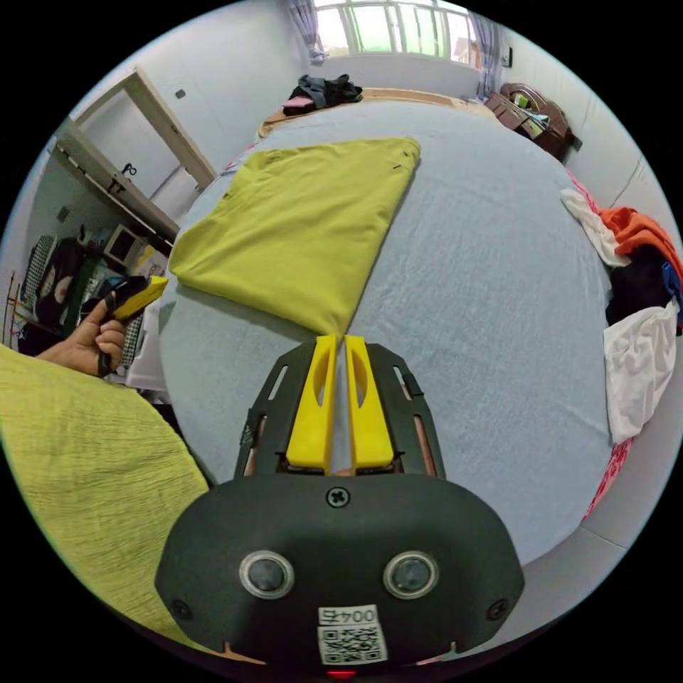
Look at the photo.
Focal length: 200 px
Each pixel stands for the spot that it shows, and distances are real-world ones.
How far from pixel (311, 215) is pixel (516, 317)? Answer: ~413 millimeters.
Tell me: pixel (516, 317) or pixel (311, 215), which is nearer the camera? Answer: Pixel (516, 317).
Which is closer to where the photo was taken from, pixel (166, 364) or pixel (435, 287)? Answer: Pixel (435, 287).
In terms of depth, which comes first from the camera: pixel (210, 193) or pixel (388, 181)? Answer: Pixel (388, 181).
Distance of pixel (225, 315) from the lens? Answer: ~344 millimeters.
